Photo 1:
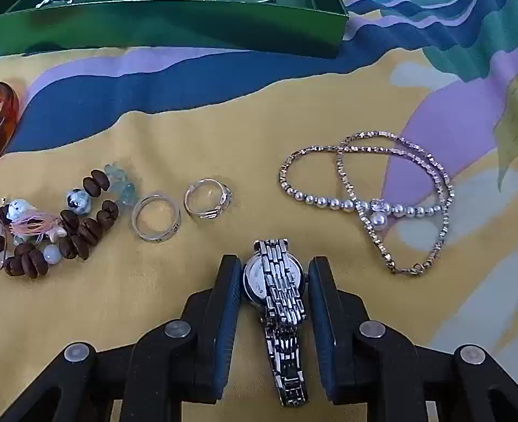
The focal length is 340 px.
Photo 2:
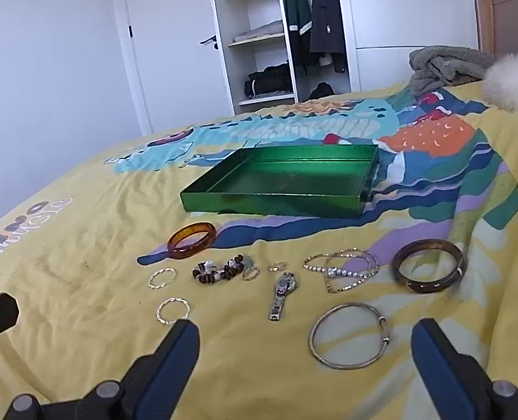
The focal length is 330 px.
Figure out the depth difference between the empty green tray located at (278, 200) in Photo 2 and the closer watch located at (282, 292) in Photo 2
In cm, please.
14.0

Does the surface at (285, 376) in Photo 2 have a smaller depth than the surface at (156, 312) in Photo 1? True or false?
false

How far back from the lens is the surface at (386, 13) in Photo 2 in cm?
139.5

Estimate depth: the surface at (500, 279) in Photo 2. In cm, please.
23.1

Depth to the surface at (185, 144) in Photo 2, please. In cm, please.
102.4

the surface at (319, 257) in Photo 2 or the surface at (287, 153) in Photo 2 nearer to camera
surface at (319, 257) in Photo 2

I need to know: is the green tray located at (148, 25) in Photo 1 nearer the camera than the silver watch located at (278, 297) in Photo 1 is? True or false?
false

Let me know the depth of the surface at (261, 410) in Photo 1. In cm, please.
9.8

